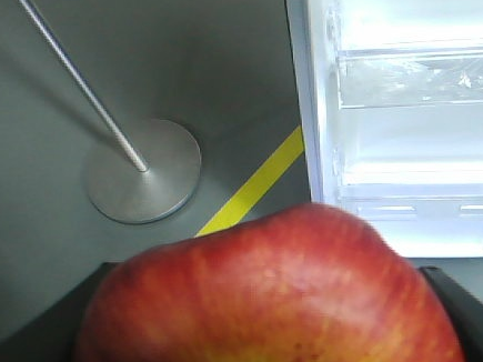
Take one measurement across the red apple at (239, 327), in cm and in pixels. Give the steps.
Actual size ≈ 5.9 cm
Edge pixels: (81, 327), (452, 327)
Size in pixels = 452 − 81 = 371 px
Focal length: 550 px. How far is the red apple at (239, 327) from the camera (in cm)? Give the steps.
Depth = focal length × actual size ÷ size in pixels = 550 × 5.9 ÷ 371 = 8.7 cm
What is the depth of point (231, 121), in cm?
134.7
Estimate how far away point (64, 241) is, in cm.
123.2
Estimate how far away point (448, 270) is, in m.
1.096
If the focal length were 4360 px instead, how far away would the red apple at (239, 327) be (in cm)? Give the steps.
Depth = focal length × actual size ÷ size in pixels = 4360 × 5.9 ÷ 371 = 69.3 cm
